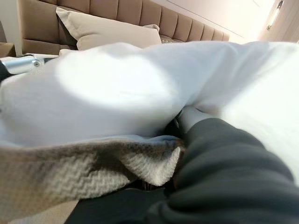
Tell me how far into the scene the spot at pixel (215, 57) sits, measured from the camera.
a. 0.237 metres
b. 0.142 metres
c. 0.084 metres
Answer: c
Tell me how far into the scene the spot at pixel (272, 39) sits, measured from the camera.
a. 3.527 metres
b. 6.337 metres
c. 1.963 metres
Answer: c
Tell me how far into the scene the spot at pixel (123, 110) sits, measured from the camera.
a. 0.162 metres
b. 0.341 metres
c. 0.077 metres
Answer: c
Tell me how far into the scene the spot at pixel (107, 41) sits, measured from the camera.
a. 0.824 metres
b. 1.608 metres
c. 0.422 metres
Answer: a
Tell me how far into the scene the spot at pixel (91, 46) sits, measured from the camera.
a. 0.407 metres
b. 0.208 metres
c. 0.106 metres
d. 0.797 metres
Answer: d
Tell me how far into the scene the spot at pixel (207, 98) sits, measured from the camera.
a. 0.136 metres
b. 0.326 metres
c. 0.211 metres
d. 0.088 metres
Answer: d
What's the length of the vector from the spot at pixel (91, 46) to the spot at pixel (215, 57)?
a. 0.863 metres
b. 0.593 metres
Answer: a
